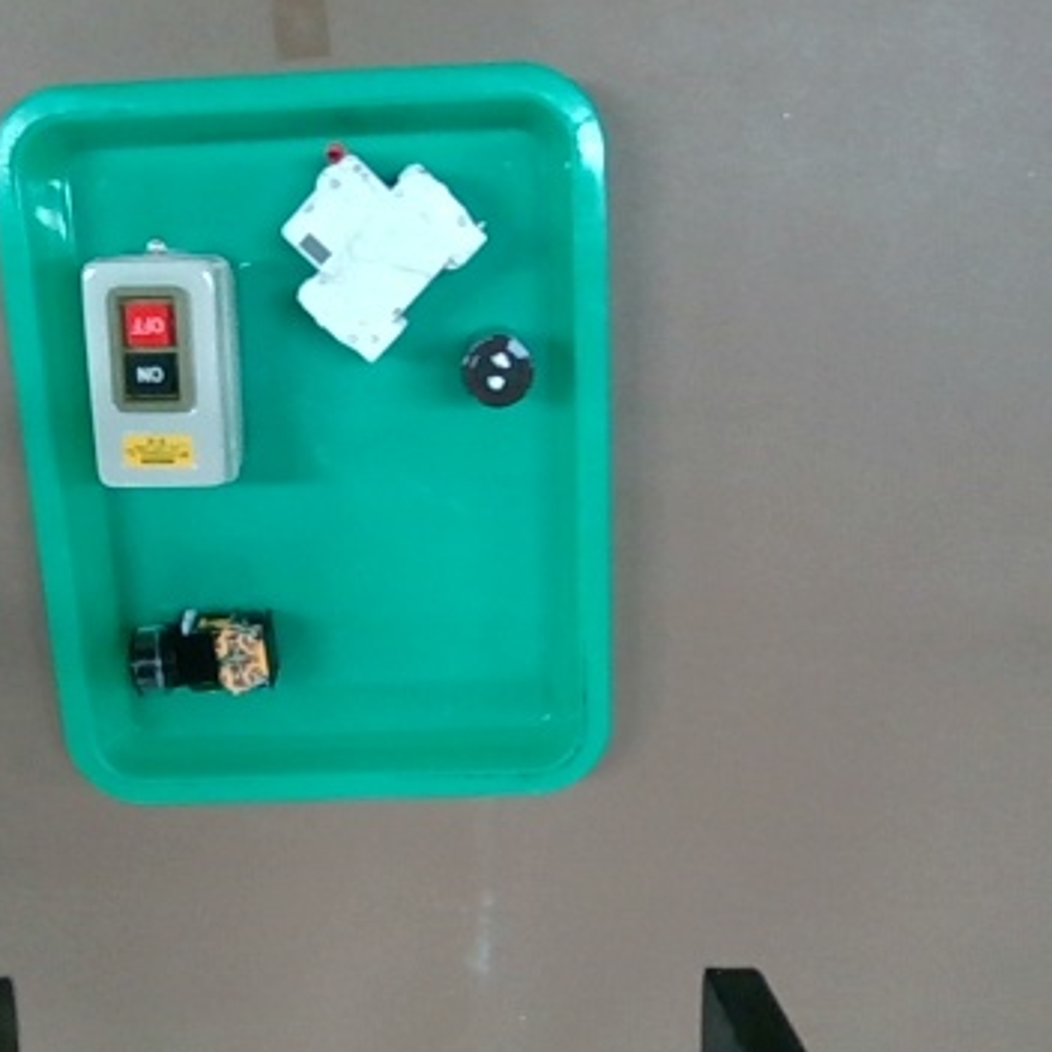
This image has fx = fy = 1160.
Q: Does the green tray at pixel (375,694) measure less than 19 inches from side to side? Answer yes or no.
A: Yes
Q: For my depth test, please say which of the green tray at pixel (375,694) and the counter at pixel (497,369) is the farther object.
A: The green tray
